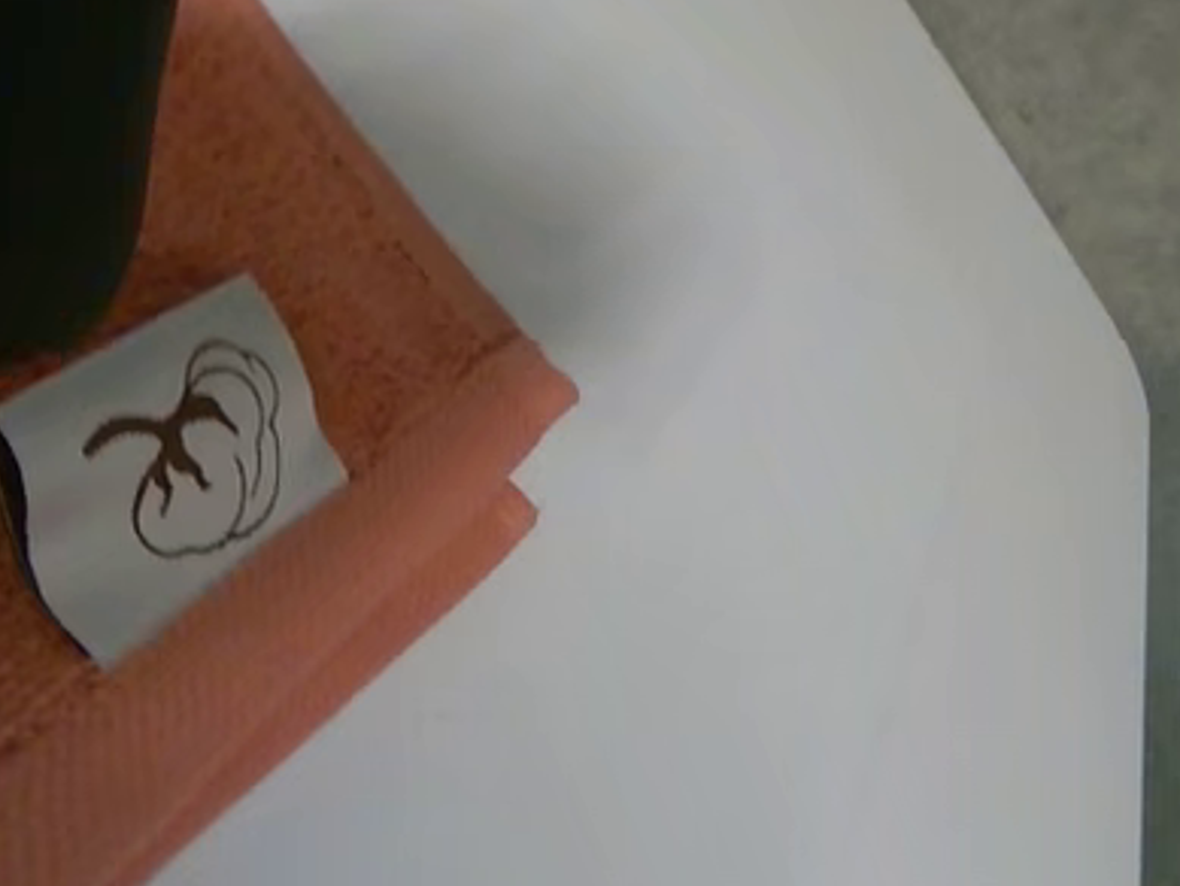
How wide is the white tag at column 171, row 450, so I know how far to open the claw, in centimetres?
3.2
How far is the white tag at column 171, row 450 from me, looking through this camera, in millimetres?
147
